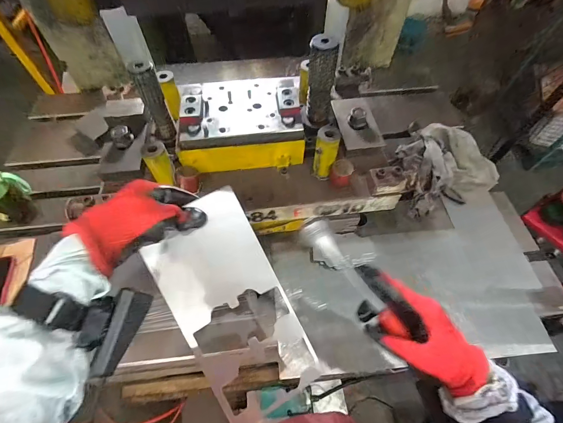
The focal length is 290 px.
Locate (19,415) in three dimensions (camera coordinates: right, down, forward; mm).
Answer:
(-182, 142, 204)

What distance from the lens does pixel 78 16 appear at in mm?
297

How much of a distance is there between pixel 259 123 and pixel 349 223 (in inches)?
10.49

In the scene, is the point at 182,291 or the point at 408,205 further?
the point at 408,205

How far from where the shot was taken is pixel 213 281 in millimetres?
337

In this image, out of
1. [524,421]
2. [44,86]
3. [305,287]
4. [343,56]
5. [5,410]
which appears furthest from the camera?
[44,86]

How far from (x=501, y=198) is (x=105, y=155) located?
0.883m

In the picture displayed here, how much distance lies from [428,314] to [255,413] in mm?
224

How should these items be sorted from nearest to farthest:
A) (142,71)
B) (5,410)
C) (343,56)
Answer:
(5,410) → (142,71) → (343,56)

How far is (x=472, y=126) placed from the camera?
2318 mm

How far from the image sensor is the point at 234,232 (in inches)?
13.57

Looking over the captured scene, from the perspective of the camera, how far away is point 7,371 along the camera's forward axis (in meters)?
0.204

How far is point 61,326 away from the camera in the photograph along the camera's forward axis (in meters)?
0.232

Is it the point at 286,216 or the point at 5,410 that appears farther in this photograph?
the point at 286,216

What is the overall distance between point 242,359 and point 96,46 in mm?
927

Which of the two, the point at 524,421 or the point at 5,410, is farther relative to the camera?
the point at 524,421

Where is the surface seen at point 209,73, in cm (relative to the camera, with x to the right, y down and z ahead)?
(-34.1, -64.9, 137.9)

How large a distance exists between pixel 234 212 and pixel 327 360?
35.5cm

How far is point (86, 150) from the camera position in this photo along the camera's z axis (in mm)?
785

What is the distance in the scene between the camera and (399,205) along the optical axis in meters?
0.685

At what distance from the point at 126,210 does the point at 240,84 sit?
1.394 feet

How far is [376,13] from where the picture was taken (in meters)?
0.837

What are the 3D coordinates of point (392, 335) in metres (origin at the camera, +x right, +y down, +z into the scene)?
(0.119, 0.133, 0.315)
